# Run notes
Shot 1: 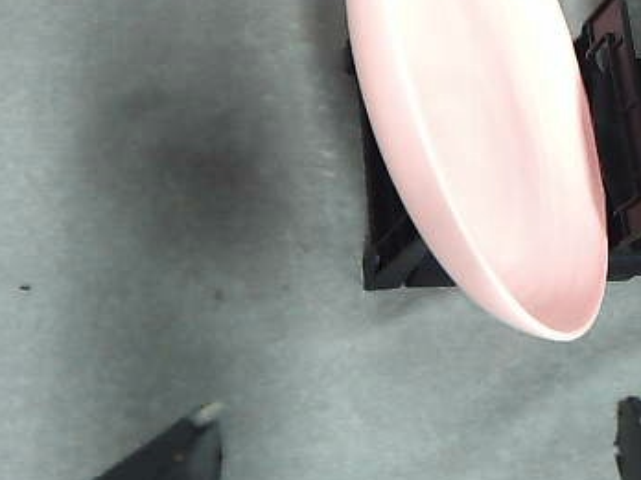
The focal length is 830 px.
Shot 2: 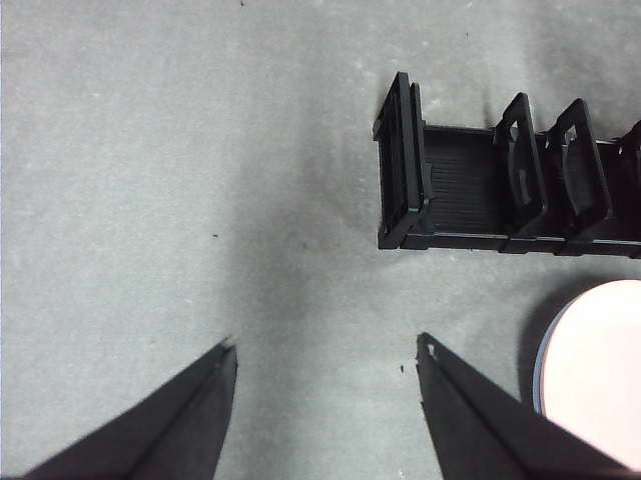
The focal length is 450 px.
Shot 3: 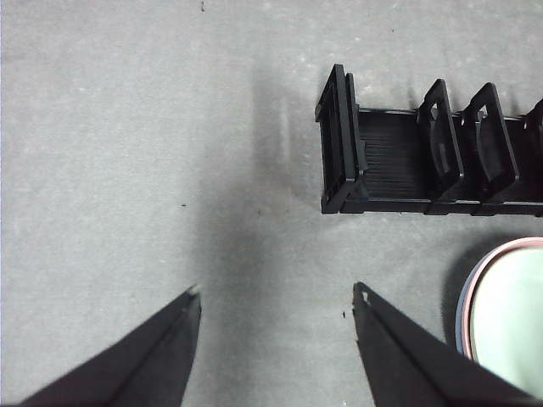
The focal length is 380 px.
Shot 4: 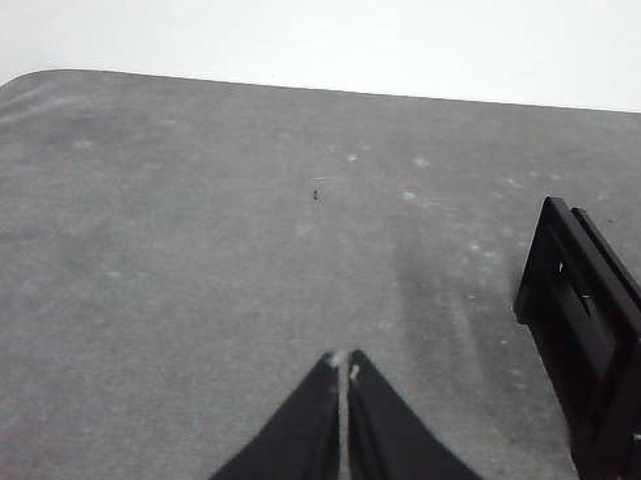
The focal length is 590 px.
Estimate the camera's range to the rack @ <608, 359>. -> 24.7 cm
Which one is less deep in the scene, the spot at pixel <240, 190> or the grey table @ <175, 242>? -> the grey table @ <175, 242>
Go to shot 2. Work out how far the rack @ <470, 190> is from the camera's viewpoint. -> 41.7 cm
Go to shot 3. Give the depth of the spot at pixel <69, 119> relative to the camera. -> 39.0 cm
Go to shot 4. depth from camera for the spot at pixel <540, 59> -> 69.4 cm
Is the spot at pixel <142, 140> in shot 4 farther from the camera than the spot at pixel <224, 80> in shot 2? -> yep
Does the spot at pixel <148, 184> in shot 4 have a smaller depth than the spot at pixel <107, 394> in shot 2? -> nope
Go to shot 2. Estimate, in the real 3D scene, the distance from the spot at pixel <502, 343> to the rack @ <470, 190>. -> 13.8 cm
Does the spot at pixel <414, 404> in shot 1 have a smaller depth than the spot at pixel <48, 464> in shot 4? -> nope
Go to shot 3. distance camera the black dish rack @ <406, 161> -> 41.8 cm
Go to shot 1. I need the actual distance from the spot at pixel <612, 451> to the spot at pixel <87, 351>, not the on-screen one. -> 23.1 cm
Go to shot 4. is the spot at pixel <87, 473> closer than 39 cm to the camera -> yep
